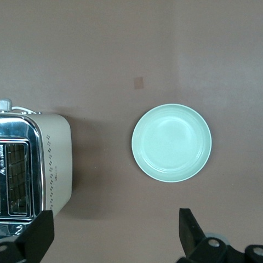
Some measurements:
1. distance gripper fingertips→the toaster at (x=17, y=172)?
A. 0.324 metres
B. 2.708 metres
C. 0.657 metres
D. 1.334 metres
A
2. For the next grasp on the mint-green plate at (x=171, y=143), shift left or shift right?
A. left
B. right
B
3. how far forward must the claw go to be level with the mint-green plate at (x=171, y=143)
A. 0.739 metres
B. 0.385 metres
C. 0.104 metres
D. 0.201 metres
B
